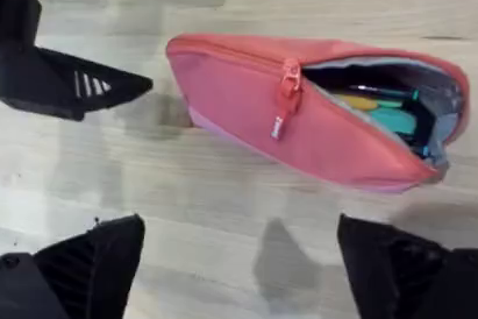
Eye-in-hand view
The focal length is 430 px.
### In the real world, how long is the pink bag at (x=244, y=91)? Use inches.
Probably 8.8 in.

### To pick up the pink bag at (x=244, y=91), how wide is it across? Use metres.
I'd put it at 0.098 m.

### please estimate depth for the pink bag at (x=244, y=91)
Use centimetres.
31.2 cm, roughly.

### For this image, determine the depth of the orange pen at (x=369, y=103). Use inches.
Maybe 12.5 in.

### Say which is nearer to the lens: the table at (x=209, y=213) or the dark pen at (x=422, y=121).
Going with the dark pen.

